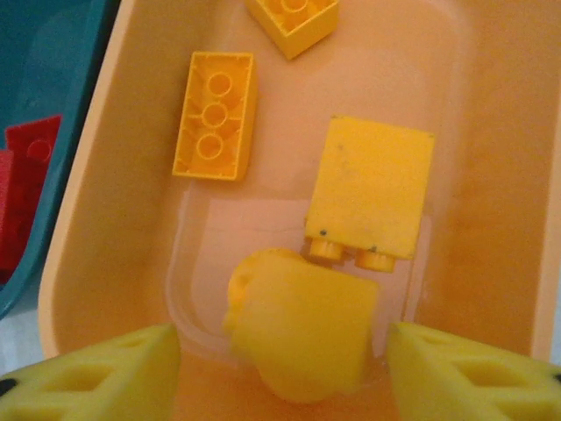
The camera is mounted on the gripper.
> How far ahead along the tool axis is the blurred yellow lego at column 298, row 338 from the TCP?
0.013 meters
